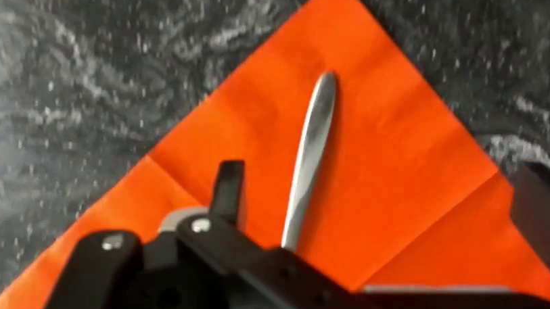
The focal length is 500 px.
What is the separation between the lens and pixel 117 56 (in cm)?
22.5

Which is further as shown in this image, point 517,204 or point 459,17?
point 459,17

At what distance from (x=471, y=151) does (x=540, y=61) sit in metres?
0.05

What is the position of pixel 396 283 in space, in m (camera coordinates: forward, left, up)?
(0.273, -0.066, -0.070)

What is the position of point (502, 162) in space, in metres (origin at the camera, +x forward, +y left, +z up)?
(0.251, -0.116, -0.004)

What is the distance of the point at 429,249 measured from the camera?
266 mm

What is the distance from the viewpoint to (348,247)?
10.39 inches

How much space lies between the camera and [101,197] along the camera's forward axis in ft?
0.81

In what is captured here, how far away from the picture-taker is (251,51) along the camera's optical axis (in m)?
0.23

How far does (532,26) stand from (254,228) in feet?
0.55

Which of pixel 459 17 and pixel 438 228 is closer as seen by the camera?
pixel 459 17

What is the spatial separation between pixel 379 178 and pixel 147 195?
0.380ft

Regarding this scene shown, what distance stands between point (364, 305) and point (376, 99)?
0.17m

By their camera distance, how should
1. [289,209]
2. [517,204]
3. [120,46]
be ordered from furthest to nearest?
[289,209] > [120,46] > [517,204]

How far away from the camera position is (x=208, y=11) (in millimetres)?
219

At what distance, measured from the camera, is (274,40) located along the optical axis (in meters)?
0.22

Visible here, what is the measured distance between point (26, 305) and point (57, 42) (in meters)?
0.14

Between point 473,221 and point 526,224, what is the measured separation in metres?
0.11

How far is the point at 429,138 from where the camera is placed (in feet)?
0.80

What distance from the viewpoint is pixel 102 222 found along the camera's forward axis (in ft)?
0.83

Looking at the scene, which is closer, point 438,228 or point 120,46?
point 120,46

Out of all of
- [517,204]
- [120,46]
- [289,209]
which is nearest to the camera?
[517,204]

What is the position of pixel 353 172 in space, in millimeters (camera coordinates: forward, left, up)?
(249, -39, -9)
